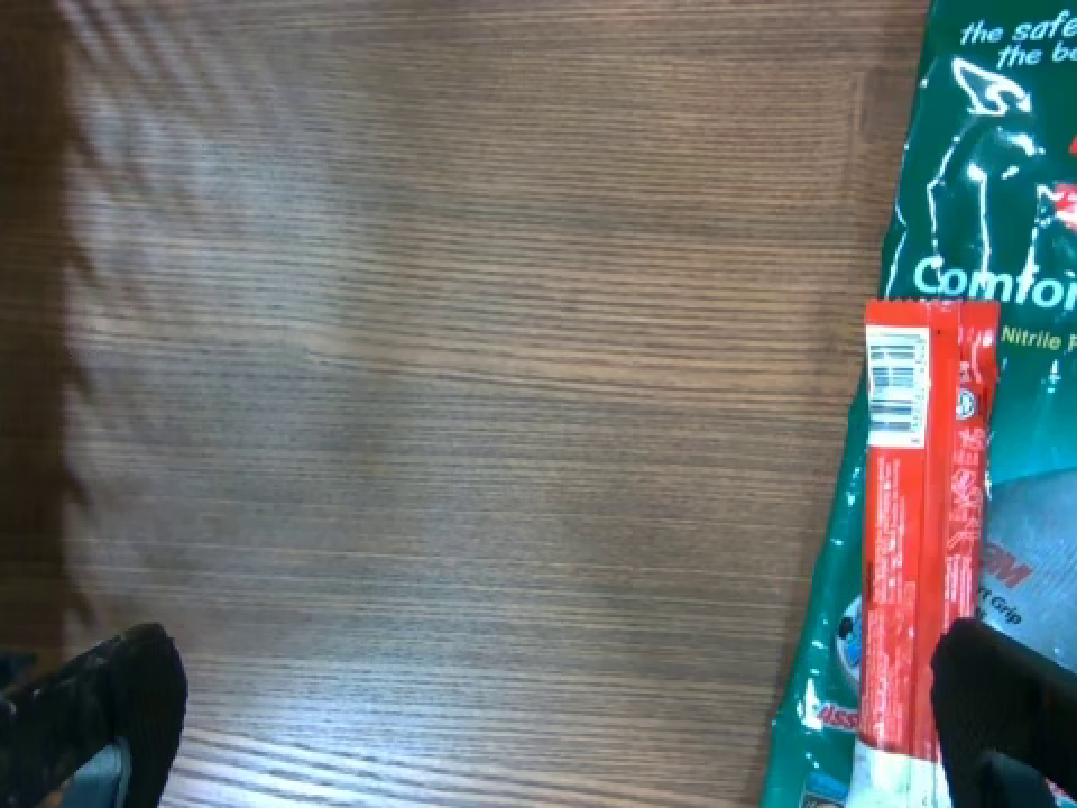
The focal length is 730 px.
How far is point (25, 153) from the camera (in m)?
0.23
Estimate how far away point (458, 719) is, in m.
0.23
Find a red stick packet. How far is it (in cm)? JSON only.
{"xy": [932, 369], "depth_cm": 19.0}
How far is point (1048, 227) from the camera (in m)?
0.18
